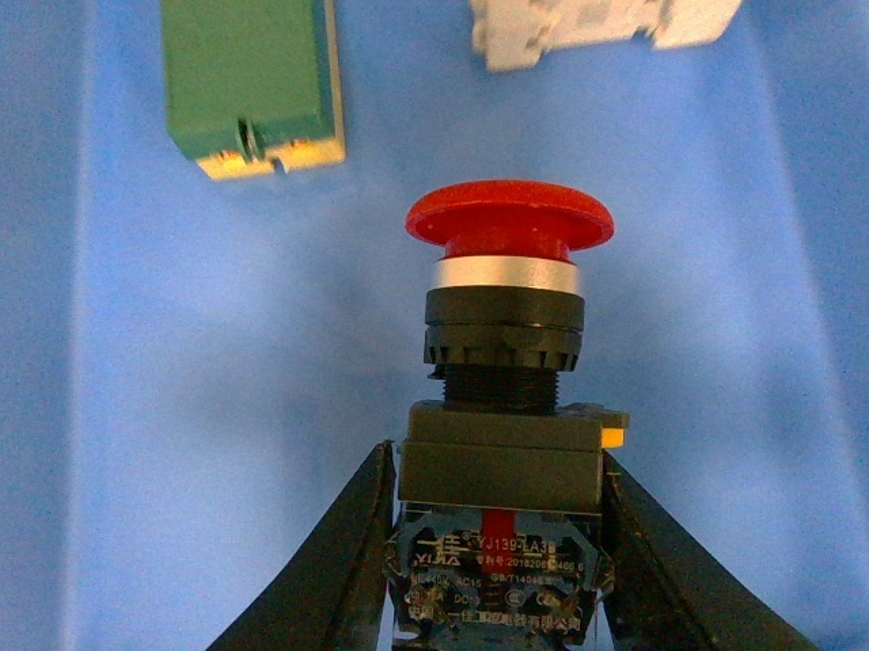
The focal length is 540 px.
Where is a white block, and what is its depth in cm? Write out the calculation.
Location: (598, 21)
Opposite edges: (471, 35), (720, 35)
Span in pixels = 720 - 471 = 249 px
True span ~ 7.4 cm
Depth = focal length * true span / span in pixels = 540 * 7.4 / 249 = 16.0 cm
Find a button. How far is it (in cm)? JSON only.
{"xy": [505, 341], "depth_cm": 8.3}
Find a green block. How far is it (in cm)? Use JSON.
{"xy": [251, 80], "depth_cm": 14.0}
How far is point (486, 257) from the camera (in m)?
0.09
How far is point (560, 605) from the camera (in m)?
0.08
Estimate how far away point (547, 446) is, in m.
0.08
